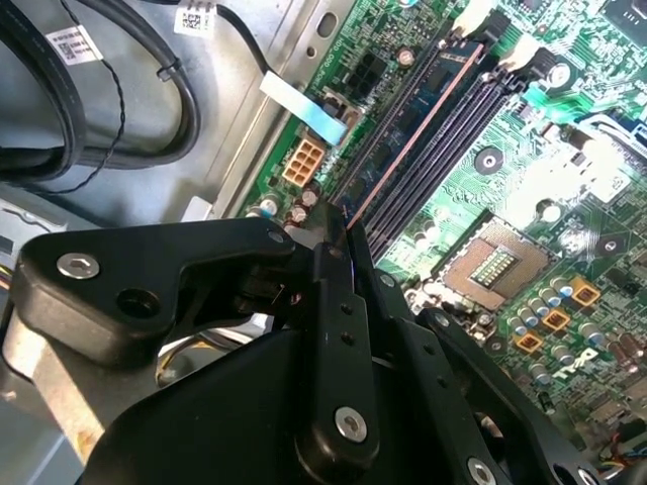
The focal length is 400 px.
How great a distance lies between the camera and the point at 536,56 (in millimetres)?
133

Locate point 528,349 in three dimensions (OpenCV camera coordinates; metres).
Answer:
(0.107, 0.056, 0.207)

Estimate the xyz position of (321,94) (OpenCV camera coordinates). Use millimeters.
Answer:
(0, -58, 157)

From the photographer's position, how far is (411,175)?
0.550 ft

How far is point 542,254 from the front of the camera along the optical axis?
0.187 meters

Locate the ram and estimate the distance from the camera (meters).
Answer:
(404, 136), 0.160 meters

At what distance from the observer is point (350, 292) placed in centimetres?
10.2

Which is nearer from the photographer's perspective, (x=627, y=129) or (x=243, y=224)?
(x=243, y=224)

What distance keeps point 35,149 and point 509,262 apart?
0.714 ft

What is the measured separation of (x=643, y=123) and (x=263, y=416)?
0.178m

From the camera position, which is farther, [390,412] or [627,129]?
[627,129]

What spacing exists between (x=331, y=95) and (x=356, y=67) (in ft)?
0.046

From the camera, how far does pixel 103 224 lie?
20.6 cm

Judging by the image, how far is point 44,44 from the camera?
140mm

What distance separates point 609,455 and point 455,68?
0.218m

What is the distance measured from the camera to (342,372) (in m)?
0.073

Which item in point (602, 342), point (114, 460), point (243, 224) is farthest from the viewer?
point (602, 342)

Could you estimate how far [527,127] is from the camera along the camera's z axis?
161 millimetres
